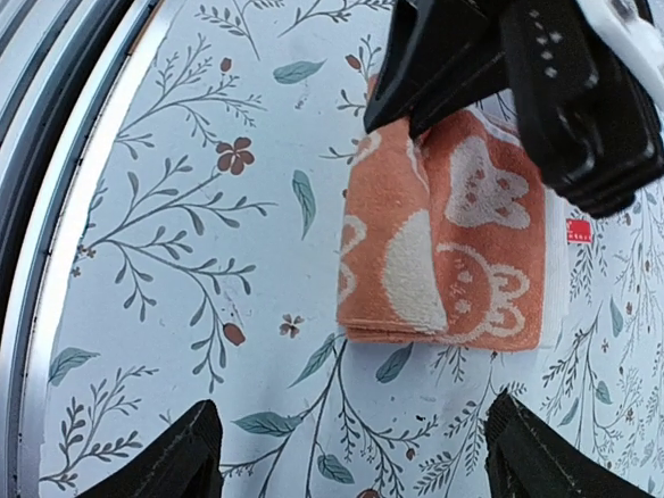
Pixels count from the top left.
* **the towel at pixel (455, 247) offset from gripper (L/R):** 2 inches right
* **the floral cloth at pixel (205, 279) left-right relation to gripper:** left
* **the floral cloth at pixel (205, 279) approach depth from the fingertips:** 3 inches
